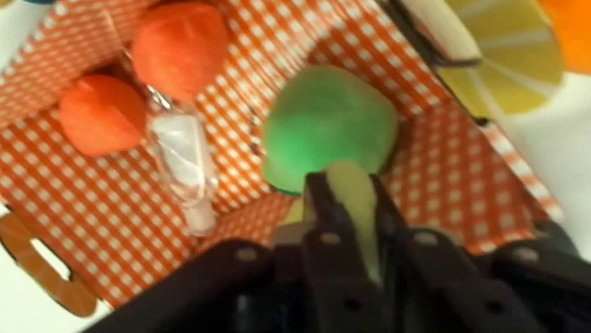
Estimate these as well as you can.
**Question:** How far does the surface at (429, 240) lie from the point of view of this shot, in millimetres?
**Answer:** The surface at (429, 240) sits about 132mm away.

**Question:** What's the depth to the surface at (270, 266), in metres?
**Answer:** About 0.121m from the camera.

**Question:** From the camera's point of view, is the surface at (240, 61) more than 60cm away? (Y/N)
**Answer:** N

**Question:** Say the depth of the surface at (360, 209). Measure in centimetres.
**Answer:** 15.0cm or so.

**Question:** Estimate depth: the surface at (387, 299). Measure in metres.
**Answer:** About 0.136m.

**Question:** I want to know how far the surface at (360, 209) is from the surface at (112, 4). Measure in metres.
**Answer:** Around 0.178m, point to point.

